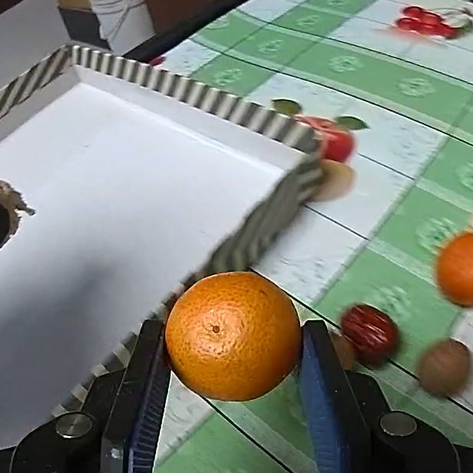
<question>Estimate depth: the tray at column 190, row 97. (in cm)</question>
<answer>roughly 28.0 cm</answer>
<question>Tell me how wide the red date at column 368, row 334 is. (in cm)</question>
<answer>roughly 1.9 cm</answer>
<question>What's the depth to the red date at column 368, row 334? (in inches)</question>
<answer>roughly 6.8 in</answer>
